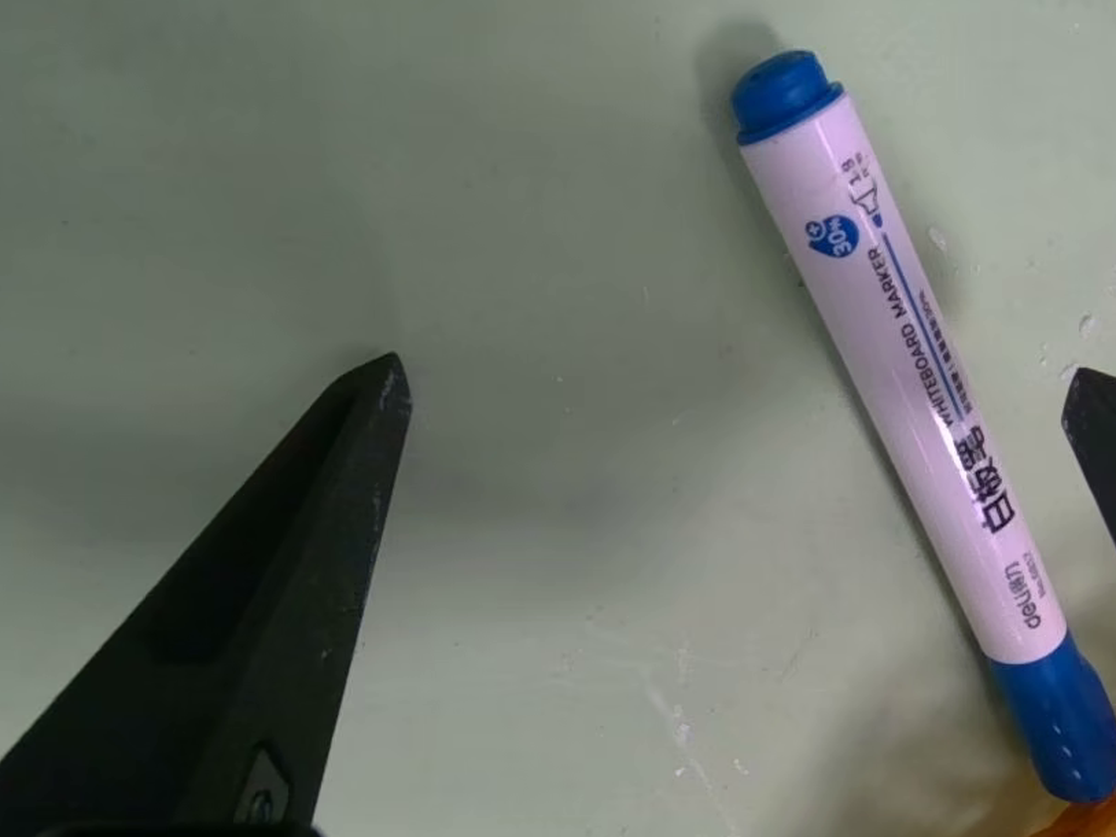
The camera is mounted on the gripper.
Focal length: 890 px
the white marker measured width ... 1.5 centimetres
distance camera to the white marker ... 13.5 centimetres
